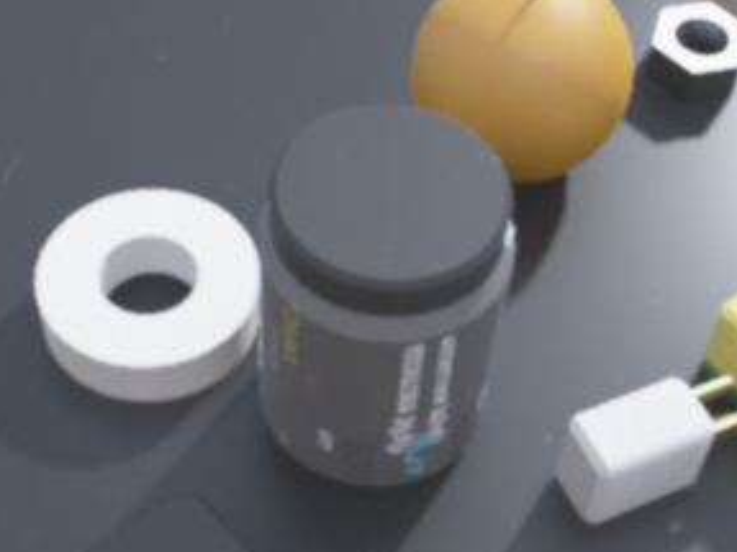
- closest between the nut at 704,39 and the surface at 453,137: The surface at 453,137.
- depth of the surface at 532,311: 50.1 centimeters.
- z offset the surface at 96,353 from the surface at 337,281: 7.7 centimeters.
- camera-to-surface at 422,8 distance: 58.6 centimeters.
